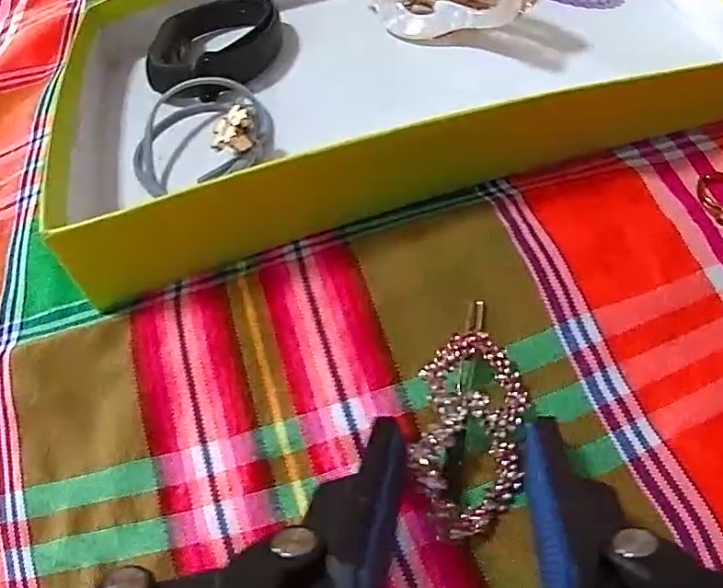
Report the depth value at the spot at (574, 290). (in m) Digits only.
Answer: 0.143
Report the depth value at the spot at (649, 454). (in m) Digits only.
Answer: 0.116
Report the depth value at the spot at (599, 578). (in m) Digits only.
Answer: 0.069
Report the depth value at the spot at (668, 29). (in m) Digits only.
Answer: 0.213
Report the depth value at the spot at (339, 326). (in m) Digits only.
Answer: 0.145
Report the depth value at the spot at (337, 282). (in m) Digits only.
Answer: 0.152
